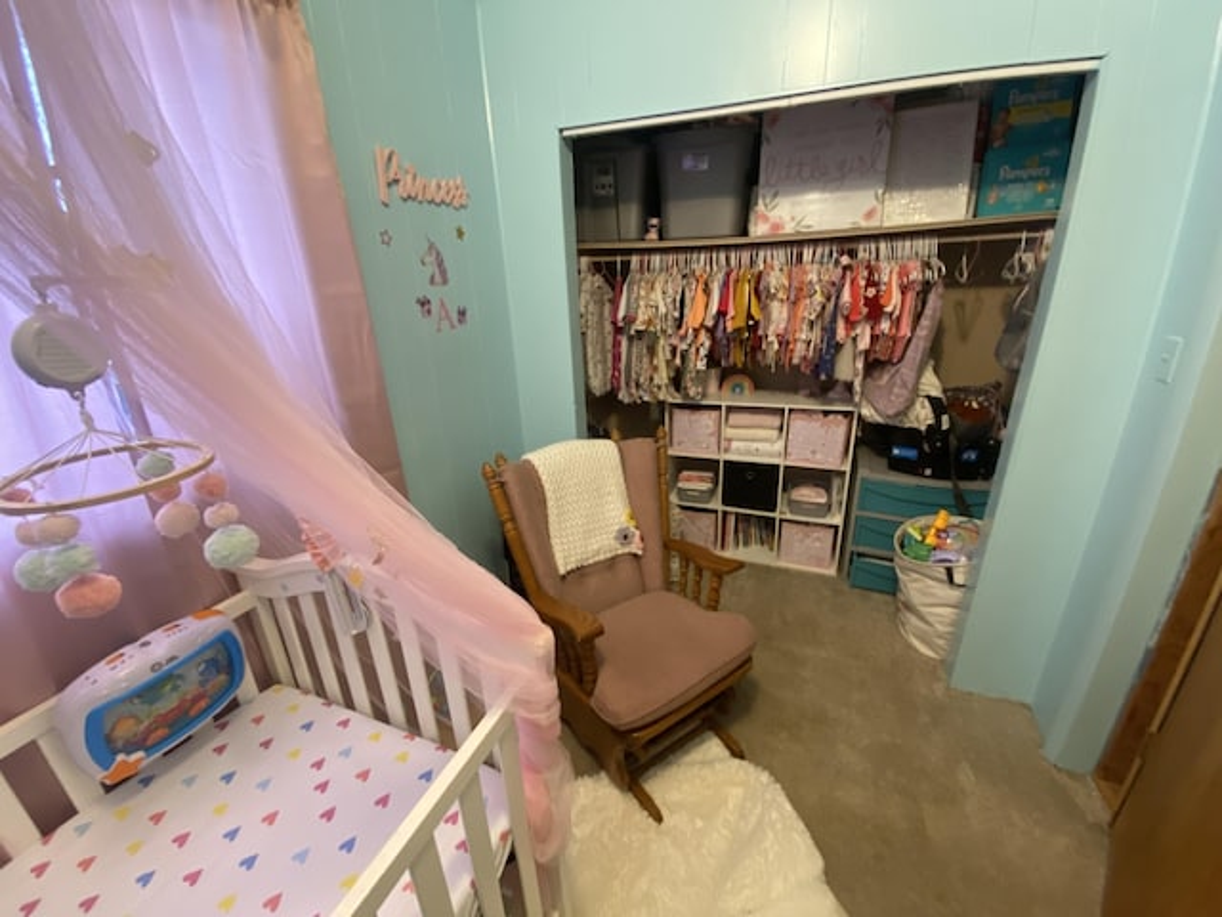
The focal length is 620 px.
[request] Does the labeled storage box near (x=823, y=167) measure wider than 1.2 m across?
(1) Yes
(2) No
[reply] (2) No
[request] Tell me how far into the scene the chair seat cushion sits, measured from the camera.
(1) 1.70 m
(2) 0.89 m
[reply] (1) 1.70 m
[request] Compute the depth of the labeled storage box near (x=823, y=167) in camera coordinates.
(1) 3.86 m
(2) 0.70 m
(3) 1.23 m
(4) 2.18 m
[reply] (4) 2.18 m
